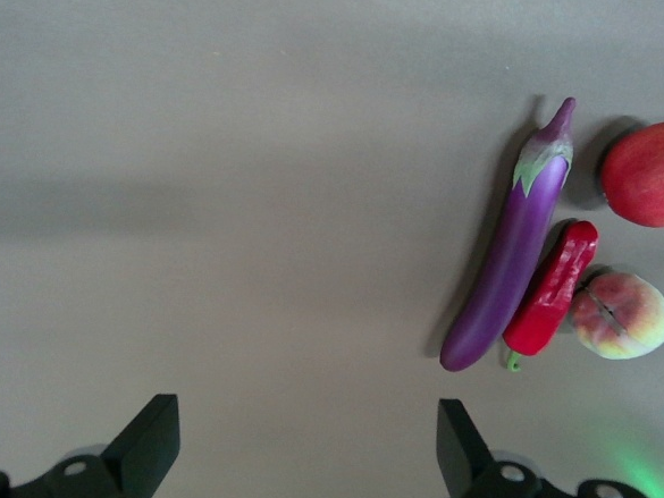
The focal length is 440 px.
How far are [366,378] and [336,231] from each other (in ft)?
0.548

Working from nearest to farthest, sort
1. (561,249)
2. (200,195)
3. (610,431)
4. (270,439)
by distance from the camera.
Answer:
(200,195) → (561,249) → (270,439) → (610,431)

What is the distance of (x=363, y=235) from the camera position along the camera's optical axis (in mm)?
355

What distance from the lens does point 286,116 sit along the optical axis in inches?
11.83

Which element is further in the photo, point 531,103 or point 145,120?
point 531,103

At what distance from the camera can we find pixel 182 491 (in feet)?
1.532

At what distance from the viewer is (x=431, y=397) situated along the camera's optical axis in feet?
1.522

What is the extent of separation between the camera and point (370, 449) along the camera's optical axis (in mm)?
487

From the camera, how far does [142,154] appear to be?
296mm

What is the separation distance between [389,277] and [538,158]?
0.148 m

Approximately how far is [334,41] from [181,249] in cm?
18.4

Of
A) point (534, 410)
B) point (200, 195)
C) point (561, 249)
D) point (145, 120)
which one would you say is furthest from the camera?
point (534, 410)

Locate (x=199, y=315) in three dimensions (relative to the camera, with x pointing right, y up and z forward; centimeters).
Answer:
(-11.0, -5.6, 36.5)

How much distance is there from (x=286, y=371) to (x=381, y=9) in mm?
306

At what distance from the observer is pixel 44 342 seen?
352 mm

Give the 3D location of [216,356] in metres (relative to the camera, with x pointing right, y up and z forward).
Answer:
(-0.102, -0.095, 0.388)

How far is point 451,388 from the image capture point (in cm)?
46.2

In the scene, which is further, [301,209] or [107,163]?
[301,209]

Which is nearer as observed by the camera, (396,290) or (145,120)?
(145,120)

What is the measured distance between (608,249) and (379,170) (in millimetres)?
244

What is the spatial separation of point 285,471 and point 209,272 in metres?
0.267

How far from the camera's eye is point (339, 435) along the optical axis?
0.466 meters

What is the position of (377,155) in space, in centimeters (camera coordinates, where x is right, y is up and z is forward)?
(3.3, 6.8, 32.5)
